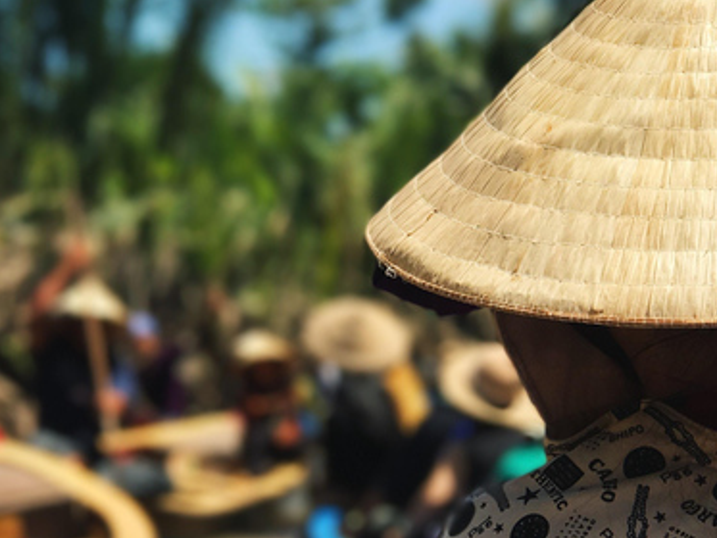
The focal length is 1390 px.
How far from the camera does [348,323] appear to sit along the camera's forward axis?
8233 mm

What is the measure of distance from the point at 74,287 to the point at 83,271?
67 cm

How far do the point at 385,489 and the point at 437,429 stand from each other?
753 mm

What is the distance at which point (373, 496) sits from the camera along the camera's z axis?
23.9ft

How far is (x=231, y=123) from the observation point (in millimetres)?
15958

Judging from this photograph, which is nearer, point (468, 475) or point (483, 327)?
point (468, 475)

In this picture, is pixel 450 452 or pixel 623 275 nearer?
pixel 623 275

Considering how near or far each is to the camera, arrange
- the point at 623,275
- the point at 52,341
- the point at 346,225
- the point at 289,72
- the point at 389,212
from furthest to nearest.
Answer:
the point at 289,72, the point at 346,225, the point at 52,341, the point at 389,212, the point at 623,275

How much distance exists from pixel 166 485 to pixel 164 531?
0.34 metres

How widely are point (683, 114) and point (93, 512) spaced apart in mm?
5131

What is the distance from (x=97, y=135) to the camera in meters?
13.9

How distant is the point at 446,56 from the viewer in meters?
15.9

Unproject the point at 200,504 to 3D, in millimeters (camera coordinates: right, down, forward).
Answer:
(-994, 1486, 8765)

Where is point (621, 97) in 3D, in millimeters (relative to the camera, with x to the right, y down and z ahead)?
(207, -135, 1094)

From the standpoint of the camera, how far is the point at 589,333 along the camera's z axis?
3.58ft

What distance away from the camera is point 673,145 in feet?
3.44

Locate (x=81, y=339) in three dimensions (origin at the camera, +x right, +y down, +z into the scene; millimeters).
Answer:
(-1689, 430, 8551)

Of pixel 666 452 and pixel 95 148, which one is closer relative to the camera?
pixel 666 452

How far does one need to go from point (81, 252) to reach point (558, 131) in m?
7.96

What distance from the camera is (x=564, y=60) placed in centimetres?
116

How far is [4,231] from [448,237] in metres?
12.0

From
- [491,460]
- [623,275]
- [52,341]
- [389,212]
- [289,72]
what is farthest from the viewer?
[289,72]

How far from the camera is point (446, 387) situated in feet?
20.4
